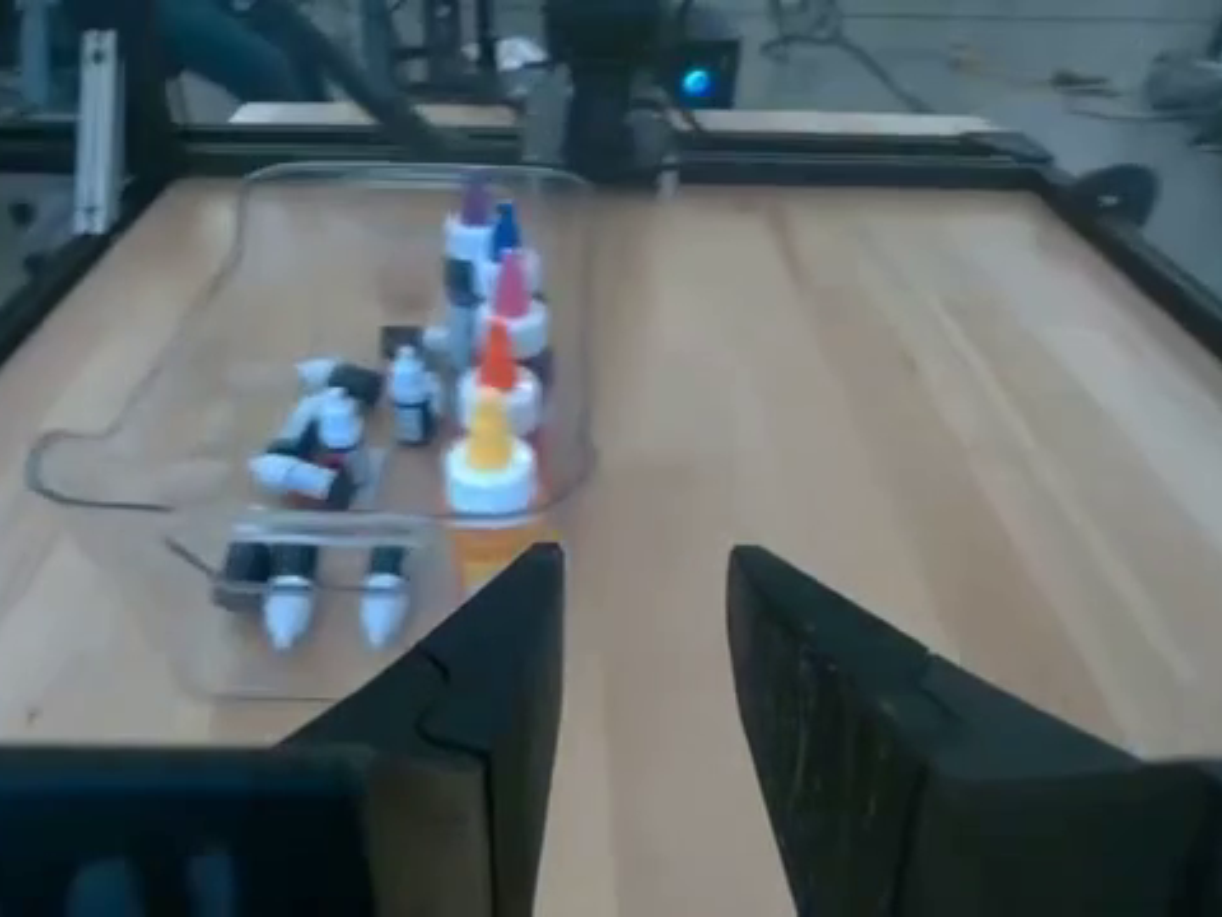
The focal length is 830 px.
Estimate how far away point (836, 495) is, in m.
0.387
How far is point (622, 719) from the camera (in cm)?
29.3
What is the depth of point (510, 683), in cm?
6.7
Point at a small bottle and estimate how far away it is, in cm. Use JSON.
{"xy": [411, 393], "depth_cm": 40.1}
